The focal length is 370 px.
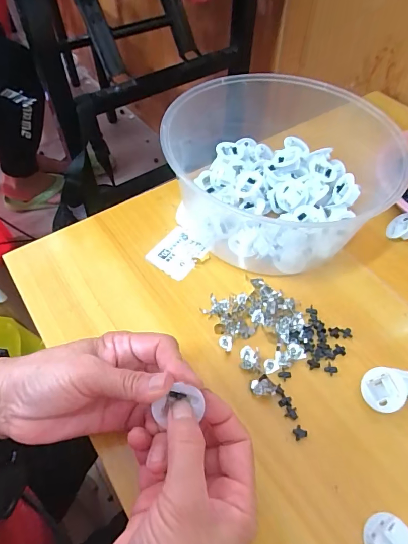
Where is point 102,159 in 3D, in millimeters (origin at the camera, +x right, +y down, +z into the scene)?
(-192, -213, 700)

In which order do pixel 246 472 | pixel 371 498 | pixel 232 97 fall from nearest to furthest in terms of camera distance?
1. pixel 246 472
2. pixel 371 498
3. pixel 232 97

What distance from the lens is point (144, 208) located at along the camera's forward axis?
434mm

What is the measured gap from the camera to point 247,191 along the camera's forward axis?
403 millimetres

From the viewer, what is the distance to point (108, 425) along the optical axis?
268mm

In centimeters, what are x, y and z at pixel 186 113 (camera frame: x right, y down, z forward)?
(-2.2, -20.2, 46.7)

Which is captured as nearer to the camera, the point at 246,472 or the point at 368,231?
the point at 246,472

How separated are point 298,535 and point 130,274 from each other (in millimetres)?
257

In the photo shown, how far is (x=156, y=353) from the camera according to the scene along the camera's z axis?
25.1 cm

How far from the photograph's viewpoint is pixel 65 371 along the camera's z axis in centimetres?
23.4

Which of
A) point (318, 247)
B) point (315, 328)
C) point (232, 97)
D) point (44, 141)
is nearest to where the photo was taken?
point (315, 328)

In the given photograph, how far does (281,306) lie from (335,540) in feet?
0.580

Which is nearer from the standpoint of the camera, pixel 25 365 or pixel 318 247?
pixel 25 365

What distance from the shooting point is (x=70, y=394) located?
232 mm

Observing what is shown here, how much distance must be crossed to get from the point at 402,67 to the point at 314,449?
23.47 inches

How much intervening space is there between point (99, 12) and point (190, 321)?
480 millimetres

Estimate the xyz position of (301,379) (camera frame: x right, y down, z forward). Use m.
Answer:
(0.082, 0.090, 0.310)

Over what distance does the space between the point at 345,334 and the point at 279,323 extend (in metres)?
0.060

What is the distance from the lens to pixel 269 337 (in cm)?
33.1

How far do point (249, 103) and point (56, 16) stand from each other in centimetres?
87.7

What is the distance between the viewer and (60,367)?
236 millimetres

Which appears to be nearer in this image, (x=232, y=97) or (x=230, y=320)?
(x=230, y=320)

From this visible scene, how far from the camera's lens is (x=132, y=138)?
134.5 centimetres
